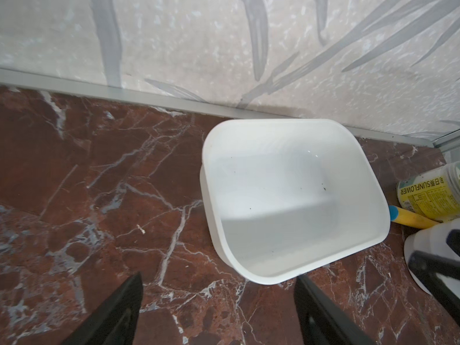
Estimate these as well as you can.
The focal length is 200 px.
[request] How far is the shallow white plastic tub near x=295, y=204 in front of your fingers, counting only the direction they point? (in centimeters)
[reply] 18.1 cm.
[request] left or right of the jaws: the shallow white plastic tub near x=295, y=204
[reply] Right.
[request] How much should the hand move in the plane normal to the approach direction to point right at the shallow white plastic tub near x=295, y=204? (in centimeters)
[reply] Right by 11.8 cm, down by 8.4 cm.
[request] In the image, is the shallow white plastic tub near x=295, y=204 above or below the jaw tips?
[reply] Above.
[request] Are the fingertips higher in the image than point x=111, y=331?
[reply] Yes.
